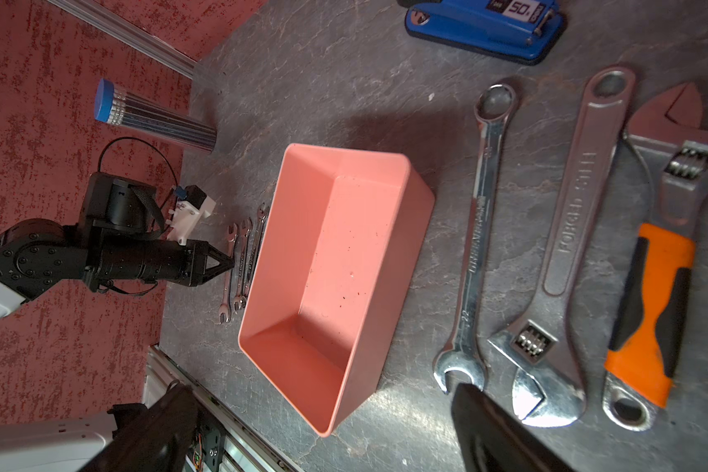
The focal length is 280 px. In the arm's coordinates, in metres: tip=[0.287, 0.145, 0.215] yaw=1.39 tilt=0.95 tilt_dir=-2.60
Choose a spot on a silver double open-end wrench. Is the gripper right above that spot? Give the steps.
Silver double open-end wrench: pixel (245, 223)
Going straight down, the gripper lands at: (479, 342)
Offset right in the image ~ -0.363 m
Offset up in the image ~ 0.160 m
Image right, in the arm's axes = (cos(yaw), sin(yaw)) = (cos(1.39), sin(1.39)) = (0.180, 0.984)
Image up, in the arm's axes = (-sin(yaw), cos(yaw)) = (-0.984, 0.180)
Move = offset right * image right + offset up * image up = -0.363 * (0.180, 0.984) + 0.160 * (-0.984, 0.180) = (-0.223, -0.328) m
Goal = tip + move = (0.287, 0.145) + (-0.223, -0.328) = (0.064, -0.183) m
Length of the move = sqrt((-0.223)**2 + (-0.328)**2) = 0.397 m
Lined up (within 0.02 m)? 0.397 >= 0.02, so no
